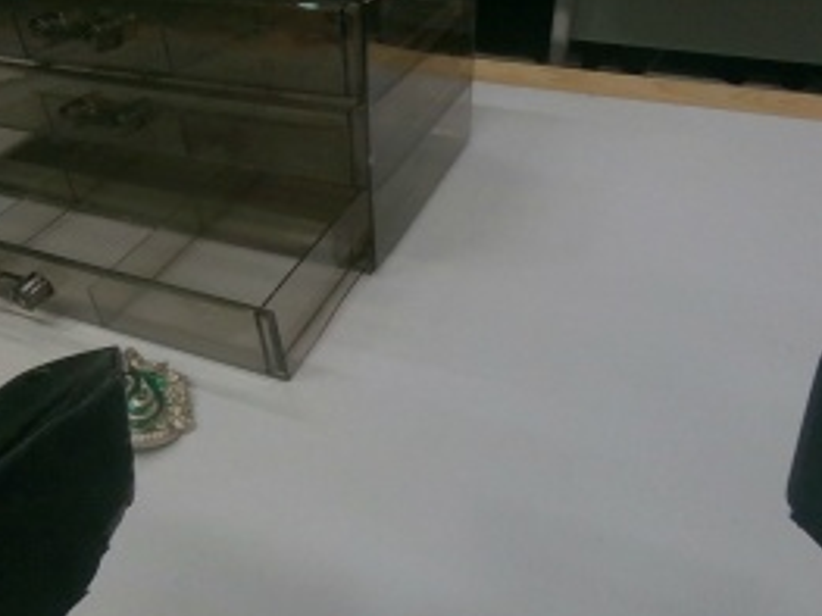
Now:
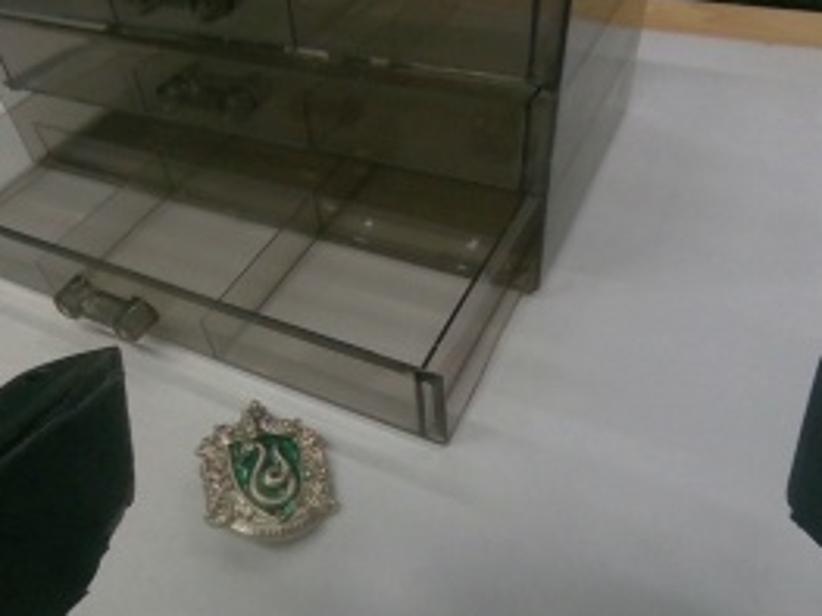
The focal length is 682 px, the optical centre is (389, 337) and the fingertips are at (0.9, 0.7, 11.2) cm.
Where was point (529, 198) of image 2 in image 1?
[361, 193]
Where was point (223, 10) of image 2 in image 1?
[112, 44]
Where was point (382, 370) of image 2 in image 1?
[236, 321]
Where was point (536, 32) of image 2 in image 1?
[347, 59]
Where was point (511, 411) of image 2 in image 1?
[345, 357]
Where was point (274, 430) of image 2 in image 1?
[144, 368]
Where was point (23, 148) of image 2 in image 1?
out of view
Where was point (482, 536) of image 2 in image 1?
[312, 442]
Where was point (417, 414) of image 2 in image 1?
[262, 353]
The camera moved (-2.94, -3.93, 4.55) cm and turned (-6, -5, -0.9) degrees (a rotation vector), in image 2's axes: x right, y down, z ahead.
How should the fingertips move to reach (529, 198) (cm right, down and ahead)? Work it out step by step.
Same point in image 1: (361, 193)
Lens distortion: small
Without the rotation = (361, 193) rotated by (6, 5, 0.9) degrees = (424, 116)
Parallax in x = 424 - 529 = -105 px
Pixels from centre = 424 - 389 = 35 px
Depth = (focal length · move right - pixels from centre · move ahead) / parallax = (682 · (-2.94) - 35 · 4.55) / (-105) = (-2005.08 - 159.25) / (-105) = -2164.33 / (-105) = 20.6 cm
Right of the camera = (x - centre x) · depth / focal length = (529 - 389) · 20.6 / 682 = 4.2 cm
Down from the camera = (y - centre y) · depth / focal length = (198 - 337) · 20.6 / 682 = -4.2 cm
Offset = (right, down, depth) - fingertips = (4.2, -4.2, 20.6) - (0.9, 0.7, 11.2) = (3.3, -4.9, 9.4) cm
Between the fingers? no
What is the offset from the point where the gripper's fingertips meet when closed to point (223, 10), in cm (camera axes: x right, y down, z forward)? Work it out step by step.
Same point in image 1: (112, 44)
Lens distortion: small
Without the rotation = (112, 44) rotated by (6, 5, 0.9) degrees = (172, -38)
Parallax in x = 172 - 223 = -51 px
Pixels from centre = 172 - 389 = -217 px
Depth = (focal length · move right - pixels from centre · move ahead) / parallax = (682 · (-2.94) - (-217) · 4.55) / (-51) = (-2005.08 - (-987.35)) / (-51) = -1017.73 / (-51) = 20.0 cm
Right of the camera = (x - centre x) · depth / focal length = (223 - 389) · 20.0 / 682 = -4.9 cm
Down from the camera = (y - centre y) · depth / focal length = (10 - 337) · 20.0 / 682 = -9.6 cm
Offset = (right, down, depth) - fingertips = (-4.9, -9.6, 20.0) - (0.9, 0.7, 11.2) = (-5.8, -10.3, 8.8) cm
Between the fingers? no
